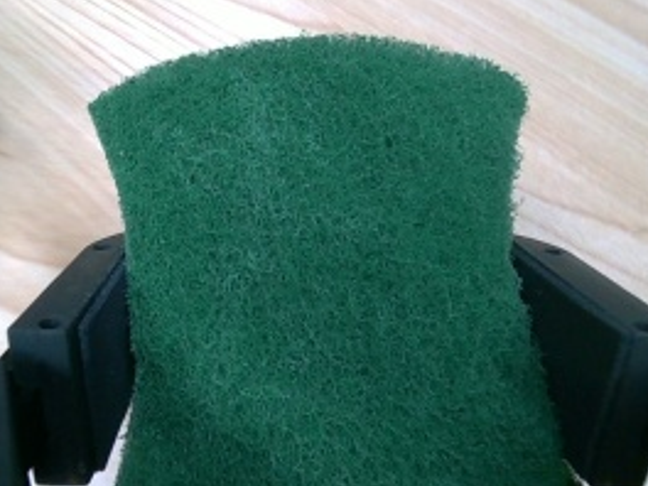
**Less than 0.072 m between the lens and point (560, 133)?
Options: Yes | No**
No

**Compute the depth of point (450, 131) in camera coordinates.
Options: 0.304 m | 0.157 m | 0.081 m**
0.081 m

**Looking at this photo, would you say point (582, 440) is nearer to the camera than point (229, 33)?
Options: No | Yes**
Yes

